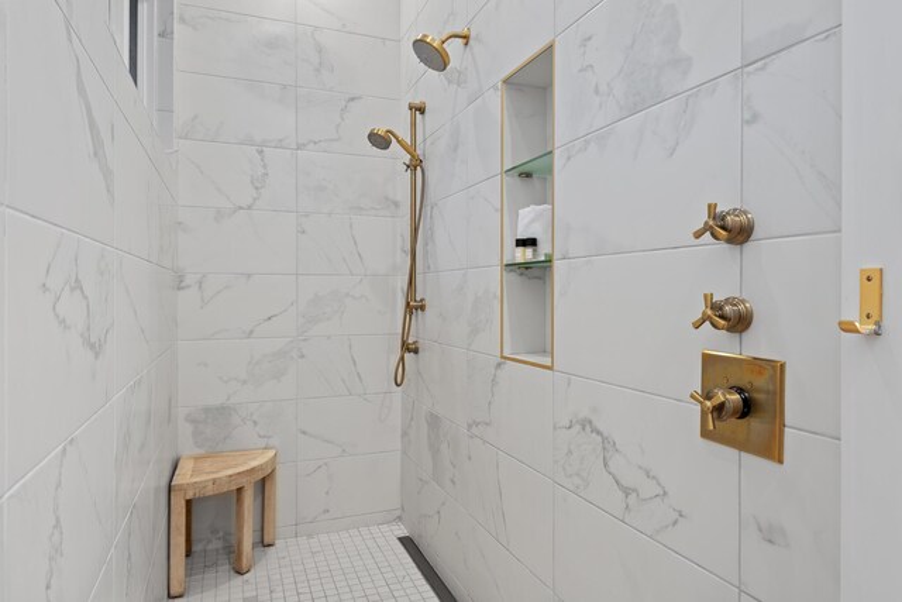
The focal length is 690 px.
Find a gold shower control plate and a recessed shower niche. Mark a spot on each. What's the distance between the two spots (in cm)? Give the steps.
Gold shower control plate: pixel (761, 402), depth ≈ 100.4 cm
Recessed shower niche: pixel (529, 213), depth ≈ 162.0 cm
Difference in the image plane ≈ 44.3 cm
Depth difference = 162.0 - 100.4 = 61.6 cm
Total distance = sqrt(difference in the image plane^2 + depth difference^2) = sqrt(44.3^2 + 61.6^2) = 75.9 cm
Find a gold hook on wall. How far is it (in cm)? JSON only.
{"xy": [868, 305], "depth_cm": 84.0}
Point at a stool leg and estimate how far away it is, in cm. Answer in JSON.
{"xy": [244, 529], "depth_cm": 222.1}
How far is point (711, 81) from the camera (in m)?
1.081
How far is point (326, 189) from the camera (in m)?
2.562
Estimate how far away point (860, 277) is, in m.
0.848
